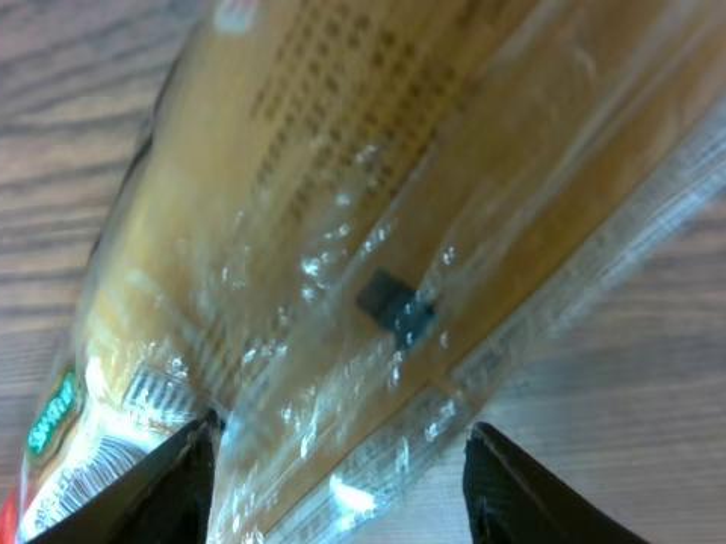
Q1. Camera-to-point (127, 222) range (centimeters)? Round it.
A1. 11 cm.

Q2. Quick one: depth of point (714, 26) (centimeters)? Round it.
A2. 8 cm.

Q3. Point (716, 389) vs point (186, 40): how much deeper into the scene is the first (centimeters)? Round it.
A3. 3 cm.

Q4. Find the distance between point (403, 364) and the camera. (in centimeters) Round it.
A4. 11 cm.

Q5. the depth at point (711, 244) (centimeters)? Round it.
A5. 10 cm.

